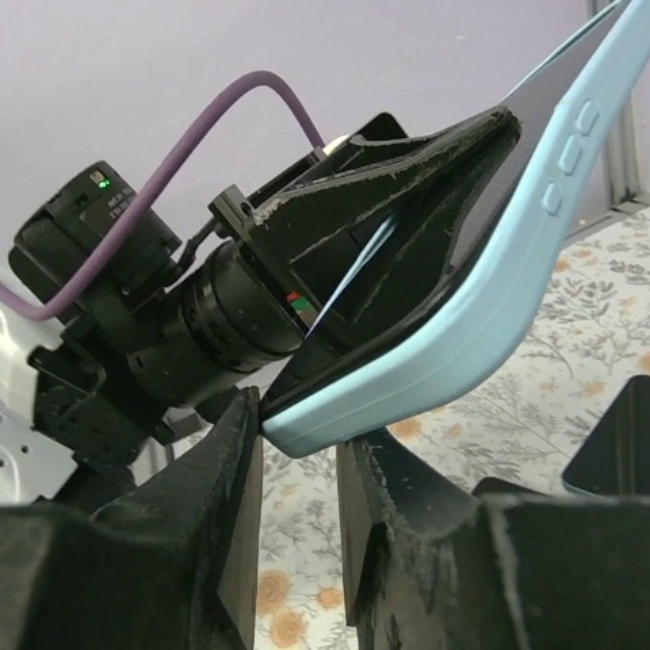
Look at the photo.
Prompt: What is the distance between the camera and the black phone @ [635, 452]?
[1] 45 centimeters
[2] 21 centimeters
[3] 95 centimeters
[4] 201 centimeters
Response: 1

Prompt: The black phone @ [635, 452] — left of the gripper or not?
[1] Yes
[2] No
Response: 2

